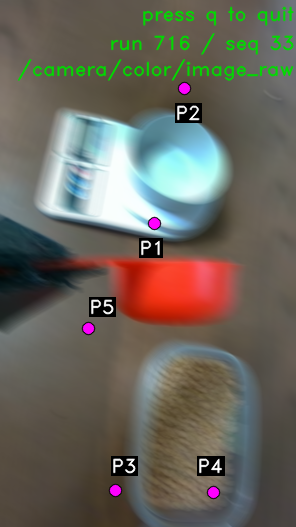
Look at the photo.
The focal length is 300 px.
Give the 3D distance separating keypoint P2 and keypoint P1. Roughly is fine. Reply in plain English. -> Around 277 millimetres, point to point.
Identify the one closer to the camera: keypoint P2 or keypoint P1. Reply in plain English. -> Keypoint P1 is closer.
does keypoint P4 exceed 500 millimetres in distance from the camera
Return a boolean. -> False
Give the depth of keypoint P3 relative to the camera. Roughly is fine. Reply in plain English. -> Somewhere near 315 millimetres.
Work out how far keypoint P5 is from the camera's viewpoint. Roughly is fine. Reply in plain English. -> Maybe 350 millimetres.
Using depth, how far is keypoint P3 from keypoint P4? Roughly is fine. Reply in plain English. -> It comes to 101 millimetres.
